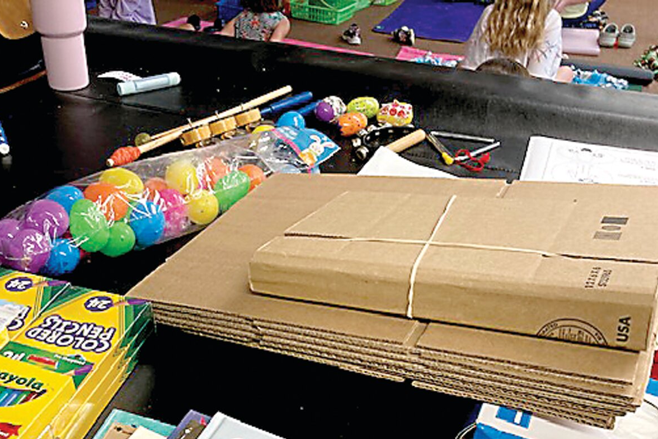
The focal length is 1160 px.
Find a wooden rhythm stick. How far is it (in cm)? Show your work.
Location: (178, 131)
Endpoints: (106, 163), (291, 87)
Apparent size = sqrt((291 - 106)^2 + (163 - 87)^2) = 200 px
True size ≈ 22.9 cm
Distance = focal length * true size / apparent size = 1160 * 22.9 / 200 = 132.8 cm
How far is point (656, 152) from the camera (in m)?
1.29
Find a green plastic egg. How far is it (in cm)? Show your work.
Location: (88, 225)
Endpoints: (79, 199), (97, 250)
Apparent size = sqrt((97 - 79)^2 + (250 - 199)^2) = 54 px
True size ≈ 5.3 cm
Distance = focal length * true size / apparent size = 1160 * 5.3 / 54 = 113.9 cm
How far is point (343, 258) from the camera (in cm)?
97.2
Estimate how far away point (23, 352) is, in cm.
95.9
